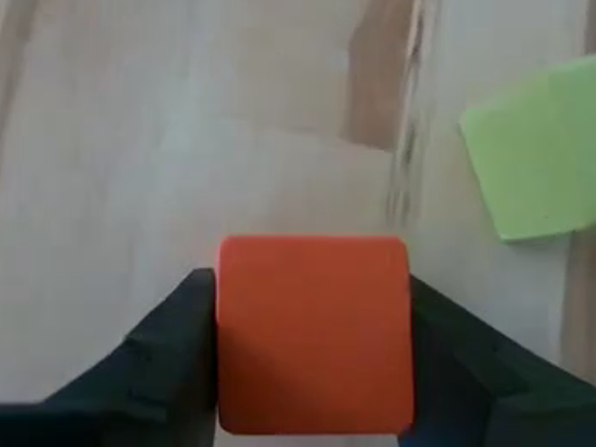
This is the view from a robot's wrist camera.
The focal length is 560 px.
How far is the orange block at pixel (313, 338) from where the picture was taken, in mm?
84 mm
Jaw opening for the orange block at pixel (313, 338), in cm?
3.0 cm
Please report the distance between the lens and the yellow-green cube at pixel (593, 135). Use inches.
3.9 in
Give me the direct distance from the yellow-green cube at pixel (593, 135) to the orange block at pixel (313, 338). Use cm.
6.4 cm
